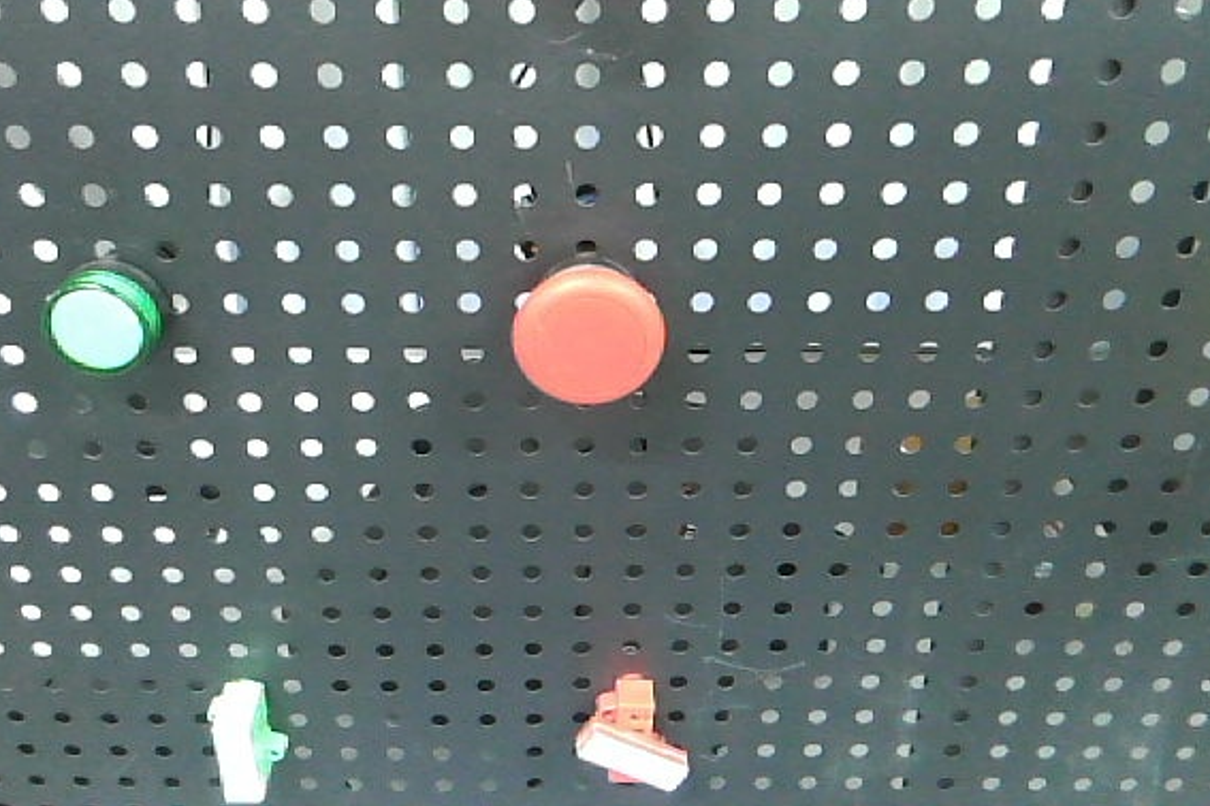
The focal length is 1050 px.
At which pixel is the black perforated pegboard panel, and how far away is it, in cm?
(293, 60), 25.5 cm
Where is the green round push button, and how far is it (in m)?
(101, 320), 0.273 m
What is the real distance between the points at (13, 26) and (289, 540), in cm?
16.2
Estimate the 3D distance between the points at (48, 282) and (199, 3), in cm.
9.1
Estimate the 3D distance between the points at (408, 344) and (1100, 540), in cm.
22.0
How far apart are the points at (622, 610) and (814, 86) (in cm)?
17.4
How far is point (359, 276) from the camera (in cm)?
28.0
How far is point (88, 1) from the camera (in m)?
0.251
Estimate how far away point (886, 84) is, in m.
0.259
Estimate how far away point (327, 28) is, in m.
0.252
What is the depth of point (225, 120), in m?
0.261
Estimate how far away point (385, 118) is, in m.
0.261
